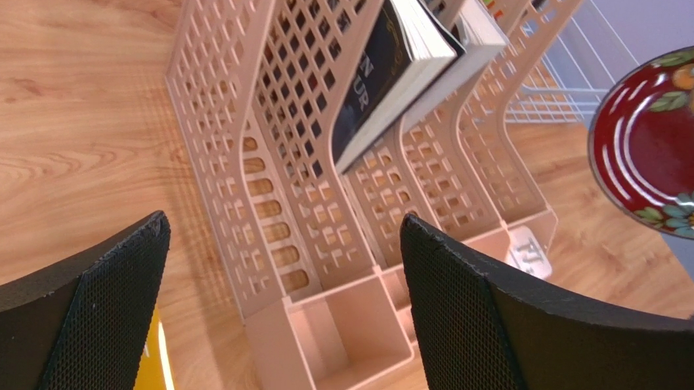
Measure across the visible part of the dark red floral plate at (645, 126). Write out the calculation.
Physical span: about 13.8 cm
Edges: (644, 64), (644, 223)
Apparent span = 223 - 64 = 159 px
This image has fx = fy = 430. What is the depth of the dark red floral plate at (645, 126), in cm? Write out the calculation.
Depth = focal length * physical span / apparent span = 430 * 13.8 / 159 = 37.3 cm
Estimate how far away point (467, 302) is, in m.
0.094
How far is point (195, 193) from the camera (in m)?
0.389
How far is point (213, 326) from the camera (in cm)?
34.1
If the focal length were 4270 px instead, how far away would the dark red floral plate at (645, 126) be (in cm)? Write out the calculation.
Depth = focal length * physical span / apparent span = 4270 * 13.8 / 159 = 370.6 cm
